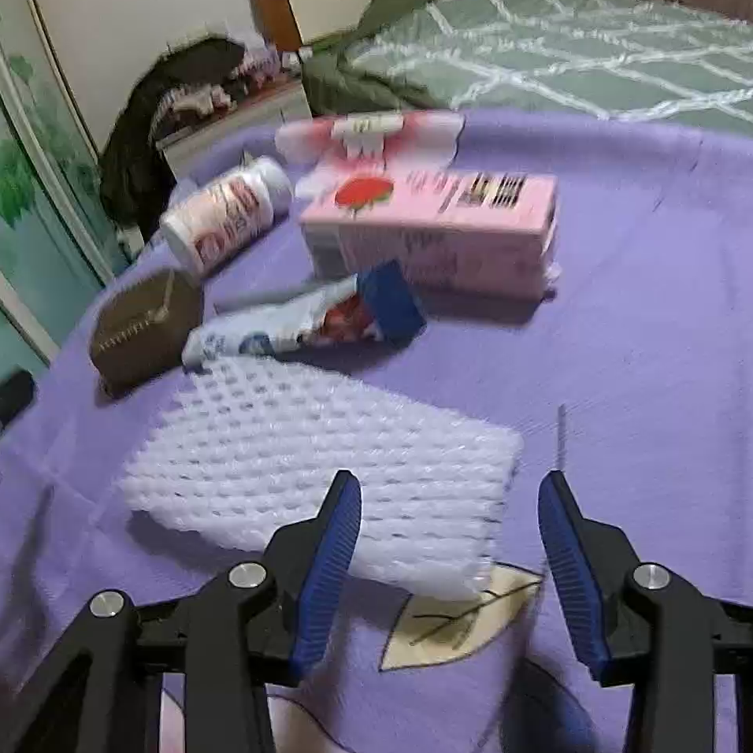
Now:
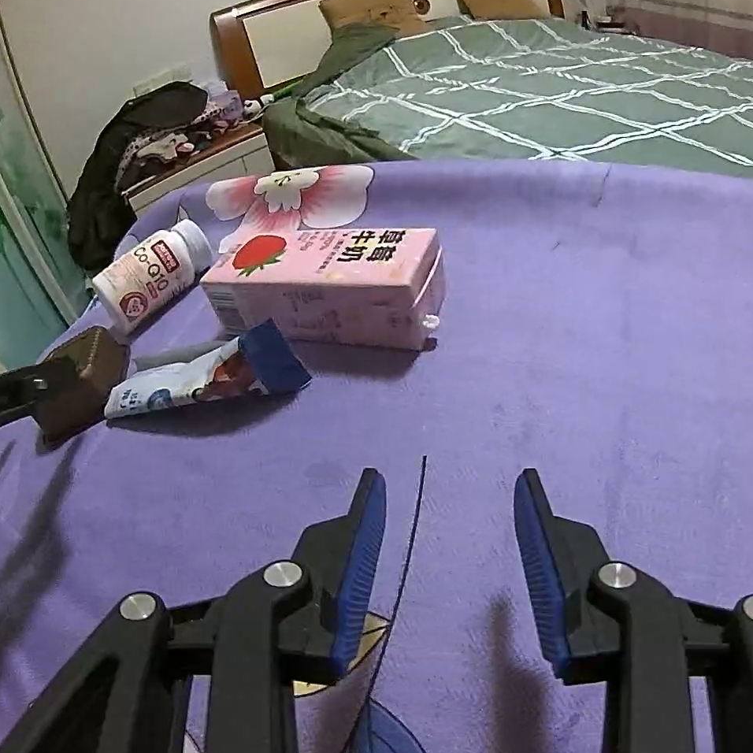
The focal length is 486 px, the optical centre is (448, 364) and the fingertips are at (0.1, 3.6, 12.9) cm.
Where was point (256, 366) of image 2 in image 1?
[374, 309]
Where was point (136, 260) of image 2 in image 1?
[212, 199]
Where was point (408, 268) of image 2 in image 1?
[538, 215]
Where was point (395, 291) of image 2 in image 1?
[525, 238]
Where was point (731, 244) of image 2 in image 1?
out of view
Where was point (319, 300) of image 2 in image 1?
[438, 243]
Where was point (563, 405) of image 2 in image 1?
[686, 359]
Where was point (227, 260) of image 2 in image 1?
[325, 199]
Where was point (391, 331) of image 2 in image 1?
[515, 279]
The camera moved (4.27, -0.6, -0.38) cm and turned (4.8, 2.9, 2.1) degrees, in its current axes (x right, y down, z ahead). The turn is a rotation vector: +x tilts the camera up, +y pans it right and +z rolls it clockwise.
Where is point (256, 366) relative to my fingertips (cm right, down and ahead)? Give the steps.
In image 1: (374, 309)
Lens distortion: too large to triangulate
Estimated depth ~ 20.1 cm
Right of the camera ~ -8.4 cm
Down from the camera ~ 0.1 cm
Offset = (right, down, depth) - fingertips = (-8.4, 0.1, 20.1) - (0.1, 3.6, 12.9) = (-8.5, -3.5, 7.2) cm
Between the fingers? no
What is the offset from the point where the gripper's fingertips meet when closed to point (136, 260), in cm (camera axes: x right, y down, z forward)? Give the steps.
In image 1: (212, 199)
Lens distortion: too large to triangulate
Estimated depth ~ 26.6 cm
Right of the camera ~ -20.5 cm
Down from the camera ~ -6.9 cm
Offset = (right, down, depth) - fingertips = (-20.5, -6.9, 26.6) - (0.1, 3.6, 12.9) = (-20.6, -10.5, 13.7) cm
Between the fingers? no
